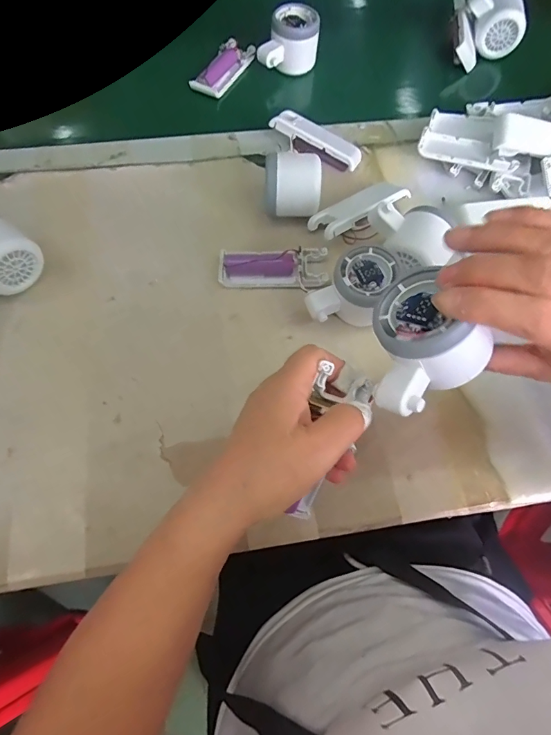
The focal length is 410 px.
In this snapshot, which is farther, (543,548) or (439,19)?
(543,548)

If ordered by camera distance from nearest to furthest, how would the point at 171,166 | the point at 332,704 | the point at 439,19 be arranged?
the point at 332,704
the point at 171,166
the point at 439,19

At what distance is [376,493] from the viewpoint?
33.2cm

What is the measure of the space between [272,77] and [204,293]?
1.098ft

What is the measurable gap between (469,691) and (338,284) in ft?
0.913

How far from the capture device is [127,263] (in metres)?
0.418

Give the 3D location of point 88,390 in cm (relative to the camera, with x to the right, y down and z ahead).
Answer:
(-16.0, 2.0, 35.5)

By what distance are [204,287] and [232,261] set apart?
0.120ft

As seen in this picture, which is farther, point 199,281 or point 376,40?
point 376,40

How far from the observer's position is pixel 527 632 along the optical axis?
1.197ft

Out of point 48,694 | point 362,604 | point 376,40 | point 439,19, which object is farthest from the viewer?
point 376,40

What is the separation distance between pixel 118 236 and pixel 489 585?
0.511 meters

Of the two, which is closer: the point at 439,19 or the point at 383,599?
the point at 383,599

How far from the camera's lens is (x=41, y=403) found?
0.350 m

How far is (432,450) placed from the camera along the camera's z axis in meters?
0.344

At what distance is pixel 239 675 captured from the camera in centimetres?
36.6

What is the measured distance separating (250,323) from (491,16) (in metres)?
0.524

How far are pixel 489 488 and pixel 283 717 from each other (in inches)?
9.19

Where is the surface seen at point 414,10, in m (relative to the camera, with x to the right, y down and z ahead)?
(0.237, -0.608, 0.705)

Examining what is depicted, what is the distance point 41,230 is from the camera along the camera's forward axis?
16.35 inches

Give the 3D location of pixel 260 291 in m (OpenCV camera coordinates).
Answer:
(-0.014, -0.074, 0.402)

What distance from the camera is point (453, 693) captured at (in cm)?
21.1

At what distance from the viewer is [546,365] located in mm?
237
